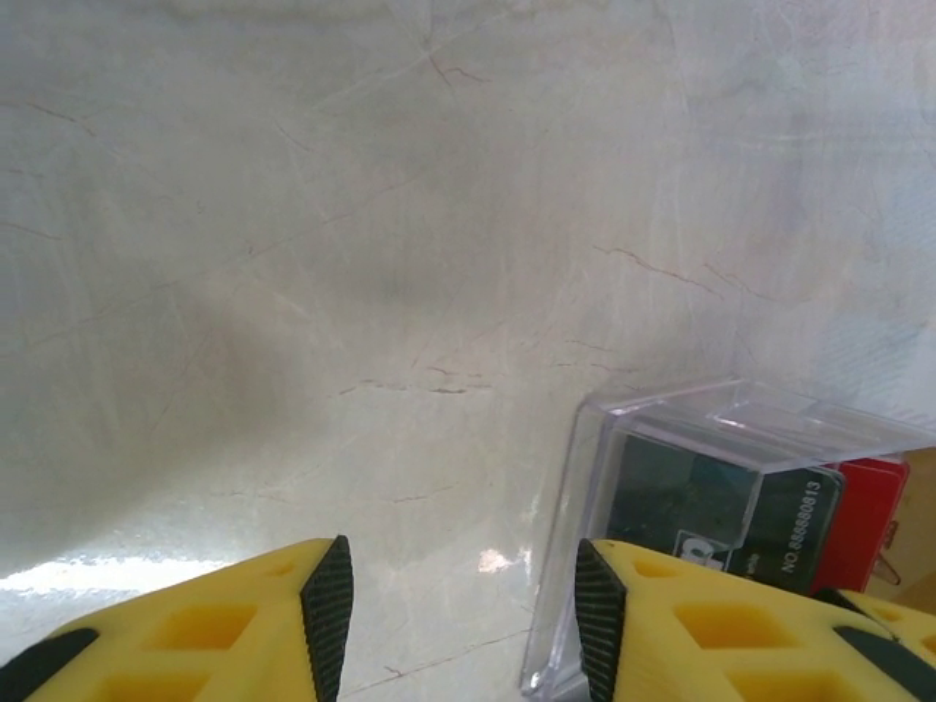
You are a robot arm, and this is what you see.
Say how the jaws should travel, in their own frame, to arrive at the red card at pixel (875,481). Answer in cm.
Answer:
12.1 to the right, 3.5 down and 6.5 forward
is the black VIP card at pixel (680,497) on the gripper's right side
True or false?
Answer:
True
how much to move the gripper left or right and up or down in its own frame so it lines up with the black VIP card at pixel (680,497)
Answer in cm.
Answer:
6.3 to the right and 3.7 down
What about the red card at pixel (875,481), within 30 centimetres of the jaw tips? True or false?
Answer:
True
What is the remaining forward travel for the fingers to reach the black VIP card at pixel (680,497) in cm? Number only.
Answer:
6.1
